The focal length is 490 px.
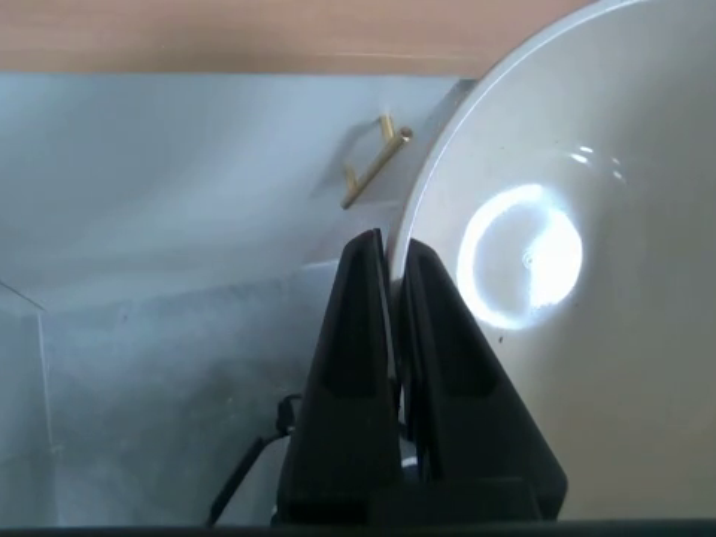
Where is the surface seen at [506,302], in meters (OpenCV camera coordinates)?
(0.050, 0.011, 0.165)

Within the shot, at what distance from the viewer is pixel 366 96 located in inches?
10.81

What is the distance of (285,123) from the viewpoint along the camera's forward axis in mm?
288

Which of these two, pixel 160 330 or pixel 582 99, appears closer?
pixel 582 99

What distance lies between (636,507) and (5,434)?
743 millimetres

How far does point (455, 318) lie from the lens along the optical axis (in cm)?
8.9

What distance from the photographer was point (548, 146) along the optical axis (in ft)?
0.49

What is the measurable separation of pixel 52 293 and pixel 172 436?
0.37 m

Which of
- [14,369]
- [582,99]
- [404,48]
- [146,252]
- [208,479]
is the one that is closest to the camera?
[582,99]

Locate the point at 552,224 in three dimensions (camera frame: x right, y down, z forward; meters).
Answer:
(0.064, -0.015, 0.163)

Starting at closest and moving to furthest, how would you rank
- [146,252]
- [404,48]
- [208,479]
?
[404,48] < [146,252] < [208,479]

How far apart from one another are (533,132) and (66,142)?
0.23 m

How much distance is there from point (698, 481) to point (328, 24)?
0.724 ft

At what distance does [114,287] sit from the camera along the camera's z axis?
0.65 metres

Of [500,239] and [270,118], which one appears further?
[270,118]

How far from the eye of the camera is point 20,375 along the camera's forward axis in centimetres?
70.0

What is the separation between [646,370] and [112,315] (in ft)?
2.86

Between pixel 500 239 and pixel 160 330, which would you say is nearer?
pixel 500 239

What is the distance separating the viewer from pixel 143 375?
0.86 meters

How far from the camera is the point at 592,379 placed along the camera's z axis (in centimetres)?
16.4

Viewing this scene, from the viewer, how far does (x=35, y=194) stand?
0.31 metres

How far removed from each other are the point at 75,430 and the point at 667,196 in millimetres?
914

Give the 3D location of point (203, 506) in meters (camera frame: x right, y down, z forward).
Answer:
(-0.282, 0.433, 0.874)
